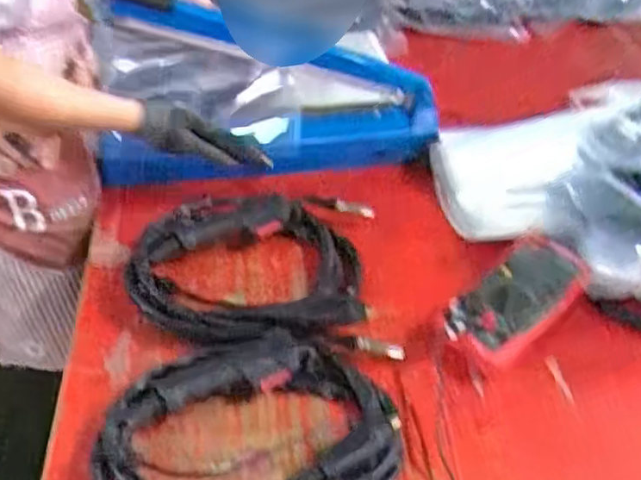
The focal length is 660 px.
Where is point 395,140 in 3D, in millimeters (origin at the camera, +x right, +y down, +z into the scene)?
(116, -154, 1019)

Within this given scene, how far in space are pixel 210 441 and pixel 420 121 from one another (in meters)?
0.58

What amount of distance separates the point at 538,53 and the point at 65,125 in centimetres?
91.0

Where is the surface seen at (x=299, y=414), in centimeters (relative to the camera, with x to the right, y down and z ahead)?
(-2.2, 18.4, 69.5)

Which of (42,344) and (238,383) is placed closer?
(238,383)

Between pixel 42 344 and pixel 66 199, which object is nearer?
pixel 66 199

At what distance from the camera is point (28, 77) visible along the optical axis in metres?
0.73

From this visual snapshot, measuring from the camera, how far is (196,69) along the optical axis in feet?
3.53

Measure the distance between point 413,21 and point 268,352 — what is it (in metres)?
0.94

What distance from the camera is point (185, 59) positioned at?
106.4 cm

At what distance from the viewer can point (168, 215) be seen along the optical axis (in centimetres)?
87.0

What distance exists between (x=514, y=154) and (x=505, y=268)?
277mm

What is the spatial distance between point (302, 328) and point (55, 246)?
40.7 cm

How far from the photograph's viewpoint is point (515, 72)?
1.27 metres

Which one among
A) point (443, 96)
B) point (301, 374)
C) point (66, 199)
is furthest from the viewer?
point (443, 96)

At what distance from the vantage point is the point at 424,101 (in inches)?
39.32

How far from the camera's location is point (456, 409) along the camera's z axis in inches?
26.43

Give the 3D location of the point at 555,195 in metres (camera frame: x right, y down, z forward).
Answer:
(0.308, -0.059, 0.860)

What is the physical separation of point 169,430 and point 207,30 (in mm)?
491

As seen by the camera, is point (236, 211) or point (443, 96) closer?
point (236, 211)

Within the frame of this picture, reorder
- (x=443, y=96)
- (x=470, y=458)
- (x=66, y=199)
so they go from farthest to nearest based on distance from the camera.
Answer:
(x=443, y=96)
(x=66, y=199)
(x=470, y=458)

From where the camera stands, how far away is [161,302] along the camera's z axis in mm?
794

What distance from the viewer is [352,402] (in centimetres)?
69.6
